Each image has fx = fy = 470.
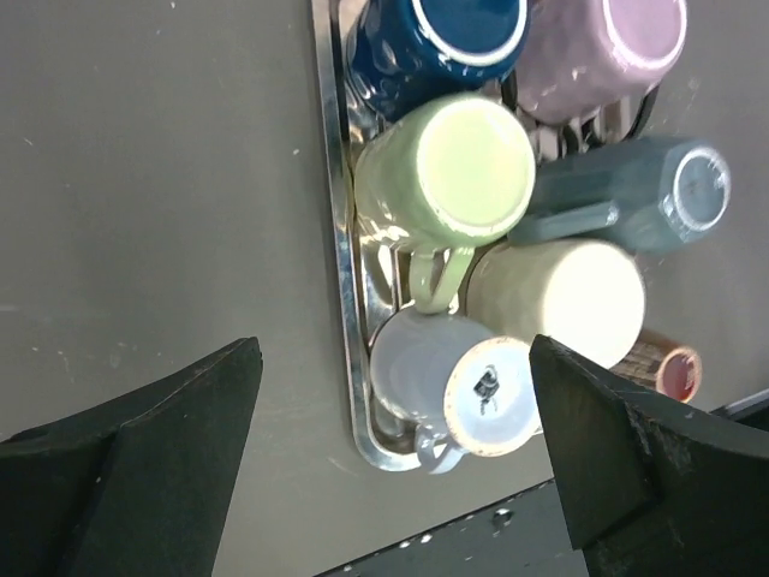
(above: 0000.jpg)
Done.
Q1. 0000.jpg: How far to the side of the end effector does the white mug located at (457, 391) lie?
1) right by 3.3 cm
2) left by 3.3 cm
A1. 1)

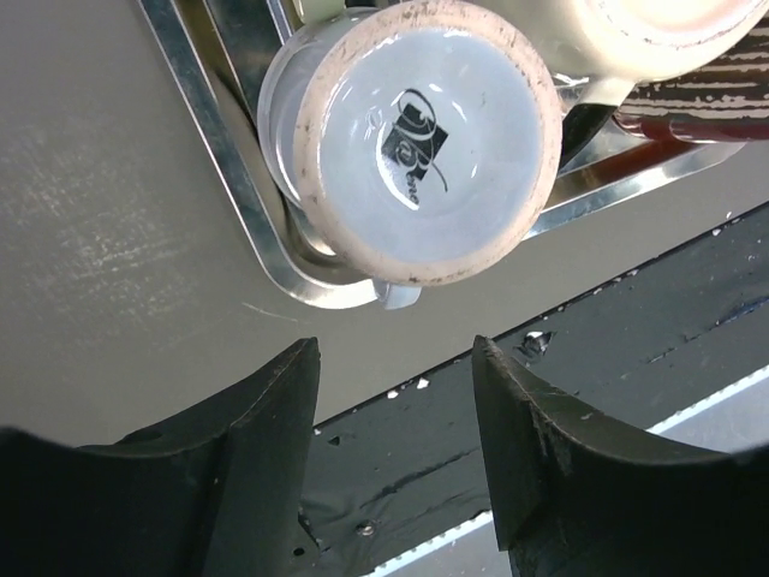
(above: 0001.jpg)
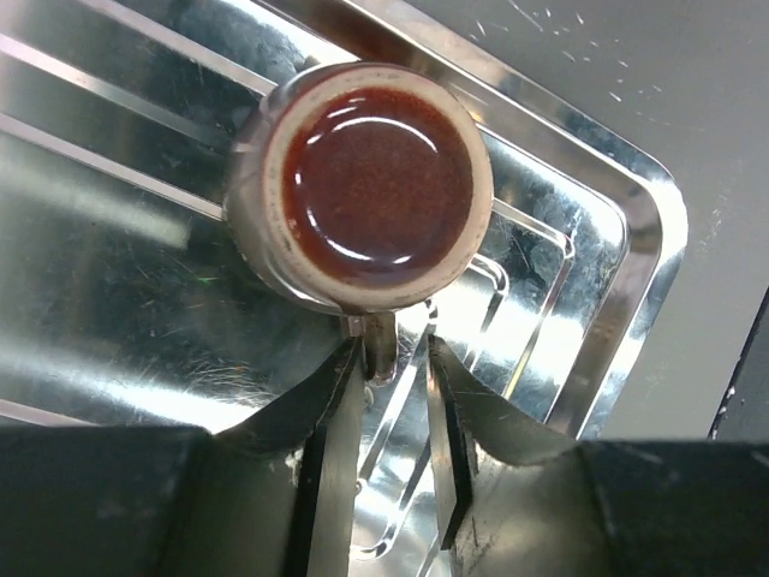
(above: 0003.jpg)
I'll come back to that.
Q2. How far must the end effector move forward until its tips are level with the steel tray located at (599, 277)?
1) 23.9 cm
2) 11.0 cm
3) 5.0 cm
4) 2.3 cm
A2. 3)

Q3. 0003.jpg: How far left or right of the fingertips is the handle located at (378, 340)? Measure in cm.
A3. Left by 0.4 cm

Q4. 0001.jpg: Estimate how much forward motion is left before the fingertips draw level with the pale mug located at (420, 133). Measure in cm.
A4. 1.6 cm

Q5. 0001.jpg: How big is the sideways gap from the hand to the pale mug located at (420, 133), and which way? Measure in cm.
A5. Right by 0.6 cm

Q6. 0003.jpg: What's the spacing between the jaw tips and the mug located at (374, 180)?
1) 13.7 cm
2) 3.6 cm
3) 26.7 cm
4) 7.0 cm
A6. 4)

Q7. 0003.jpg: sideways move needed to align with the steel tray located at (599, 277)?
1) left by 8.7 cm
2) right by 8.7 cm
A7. 2)

